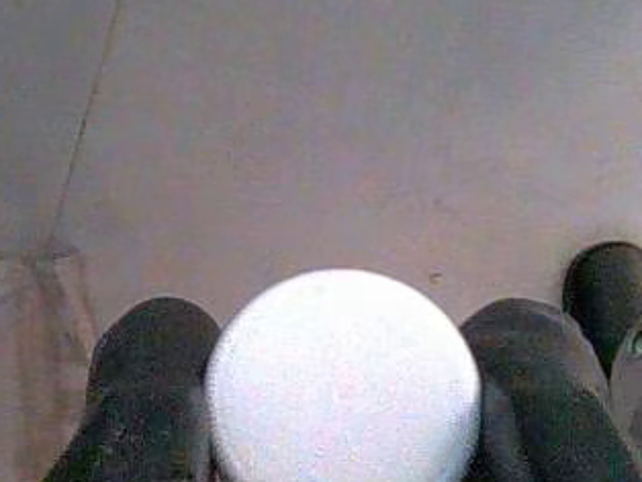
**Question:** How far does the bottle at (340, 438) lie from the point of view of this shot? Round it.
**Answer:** 8 cm, roughly.

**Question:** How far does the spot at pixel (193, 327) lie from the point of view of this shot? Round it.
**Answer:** 9 cm, roughly.

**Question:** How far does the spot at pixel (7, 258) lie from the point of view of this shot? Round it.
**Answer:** 71 cm, roughly.

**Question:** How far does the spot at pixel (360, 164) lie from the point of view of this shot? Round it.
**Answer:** 65 cm, roughly.

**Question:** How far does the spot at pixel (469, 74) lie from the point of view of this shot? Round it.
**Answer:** 63 cm, roughly.

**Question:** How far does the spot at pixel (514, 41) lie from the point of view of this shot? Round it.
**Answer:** 63 cm, roughly.

